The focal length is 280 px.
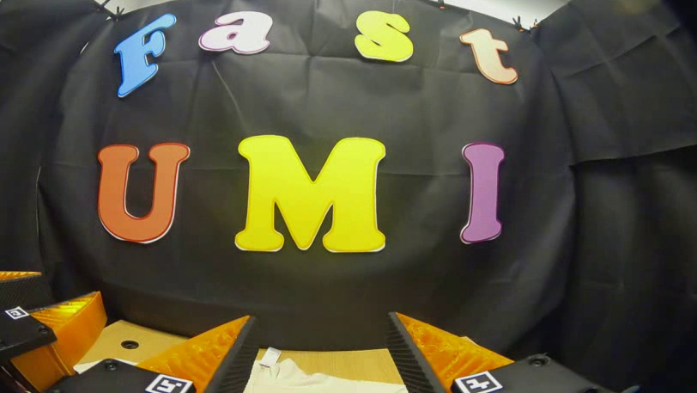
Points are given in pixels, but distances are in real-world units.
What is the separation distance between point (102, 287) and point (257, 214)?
0.596 meters

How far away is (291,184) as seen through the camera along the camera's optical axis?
0.655m

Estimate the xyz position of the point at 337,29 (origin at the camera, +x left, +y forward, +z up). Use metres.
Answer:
(0.021, 0.725, 0.600)

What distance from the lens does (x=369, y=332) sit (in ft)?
2.208

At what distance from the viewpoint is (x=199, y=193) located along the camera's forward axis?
621 mm

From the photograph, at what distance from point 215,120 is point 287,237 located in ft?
1.301

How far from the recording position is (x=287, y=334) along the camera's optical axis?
2.120ft

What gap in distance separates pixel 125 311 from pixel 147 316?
0.090 m

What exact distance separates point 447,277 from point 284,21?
3.285 ft

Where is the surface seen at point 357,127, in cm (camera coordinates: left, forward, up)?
(-2.6, 69.9, 20.4)

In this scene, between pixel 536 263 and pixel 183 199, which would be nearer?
pixel 183 199

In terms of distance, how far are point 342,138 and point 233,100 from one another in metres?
0.317

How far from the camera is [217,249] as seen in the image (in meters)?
0.621

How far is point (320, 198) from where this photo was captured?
2.167 ft

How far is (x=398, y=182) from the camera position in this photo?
2.266 feet

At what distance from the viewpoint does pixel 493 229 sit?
71.2 cm

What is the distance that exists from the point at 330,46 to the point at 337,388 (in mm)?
1029

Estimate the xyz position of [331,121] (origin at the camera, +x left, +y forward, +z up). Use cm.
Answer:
(4.1, 69.2, 22.1)

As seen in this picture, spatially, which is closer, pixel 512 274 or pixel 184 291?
pixel 184 291

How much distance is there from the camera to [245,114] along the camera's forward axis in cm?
65.6
